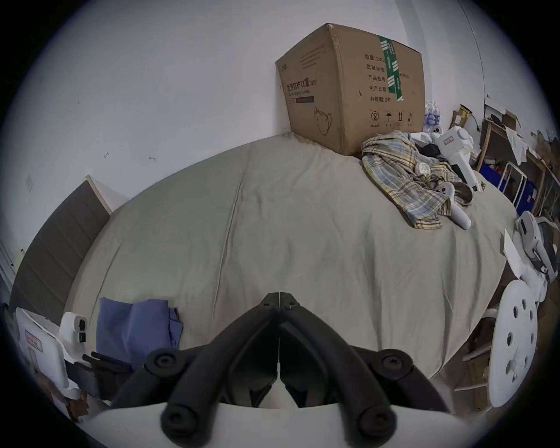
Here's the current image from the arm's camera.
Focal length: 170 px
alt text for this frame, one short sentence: Fisheye view over a gripper of a large cloth-covered surface with a printed box and some fabric items on it.
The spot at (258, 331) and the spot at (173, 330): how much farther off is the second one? 5.0 inches
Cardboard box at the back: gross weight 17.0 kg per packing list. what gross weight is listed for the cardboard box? 17.0 kg
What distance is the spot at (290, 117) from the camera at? 35.7 inches
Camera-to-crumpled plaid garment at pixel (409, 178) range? 12.7 inches
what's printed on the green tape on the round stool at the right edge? The round stool has no green tape; its seat is plain white with holes in it.
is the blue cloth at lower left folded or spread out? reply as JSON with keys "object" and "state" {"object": "blue cloth", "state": "folded"}
